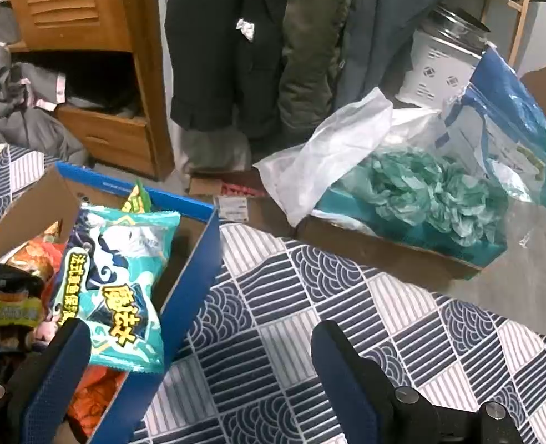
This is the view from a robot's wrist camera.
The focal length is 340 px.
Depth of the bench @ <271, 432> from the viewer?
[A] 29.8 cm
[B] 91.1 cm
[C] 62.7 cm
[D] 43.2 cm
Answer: A
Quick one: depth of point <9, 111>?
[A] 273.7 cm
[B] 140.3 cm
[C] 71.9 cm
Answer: C
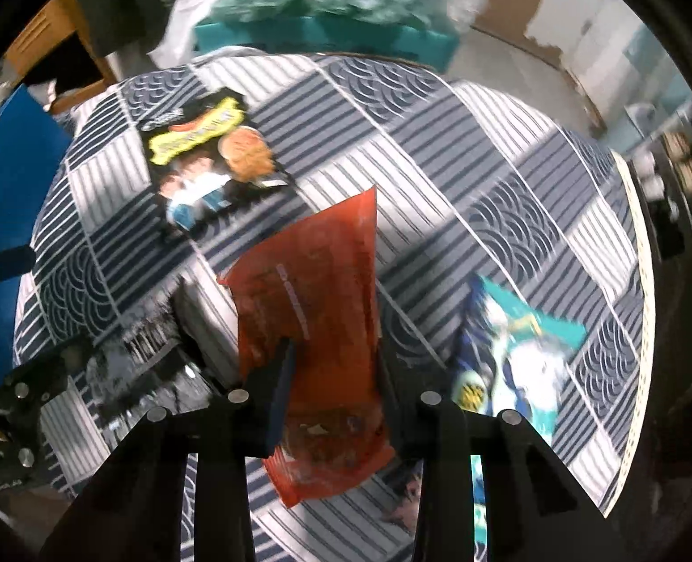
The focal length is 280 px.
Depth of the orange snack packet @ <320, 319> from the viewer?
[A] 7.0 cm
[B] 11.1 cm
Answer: B
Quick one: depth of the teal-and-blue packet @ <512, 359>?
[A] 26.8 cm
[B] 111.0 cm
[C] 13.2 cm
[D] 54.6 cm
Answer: C
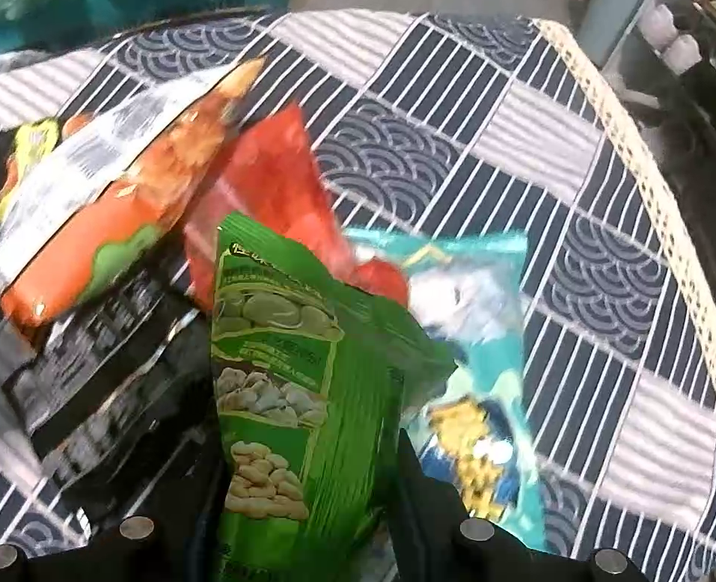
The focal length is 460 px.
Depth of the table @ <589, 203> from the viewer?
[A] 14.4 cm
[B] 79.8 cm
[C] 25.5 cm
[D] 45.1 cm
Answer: C
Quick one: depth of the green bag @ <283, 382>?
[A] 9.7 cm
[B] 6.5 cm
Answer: A
